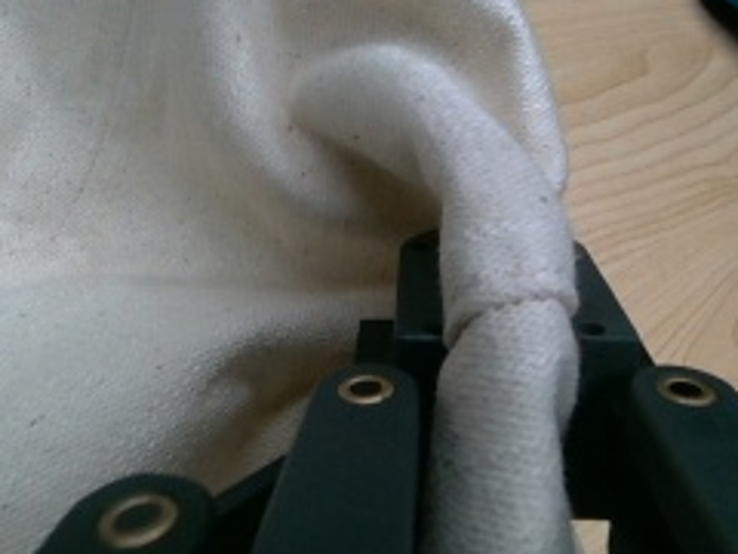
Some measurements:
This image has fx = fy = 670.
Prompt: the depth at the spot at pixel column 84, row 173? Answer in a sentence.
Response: The depth at the spot at pixel column 84, row 173 is 6.9 inches.

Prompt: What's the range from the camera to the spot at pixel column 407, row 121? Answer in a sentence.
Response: The spot at pixel column 407, row 121 sits 3.9 inches from the camera.

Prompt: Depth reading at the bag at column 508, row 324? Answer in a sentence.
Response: From where the picture was taken, the bag at column 508, row 324 is about 2.9 inches away.

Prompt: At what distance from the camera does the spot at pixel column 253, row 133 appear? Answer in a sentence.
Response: The depth at the spot at pixel column 253, row 133 is 5.8 inches.

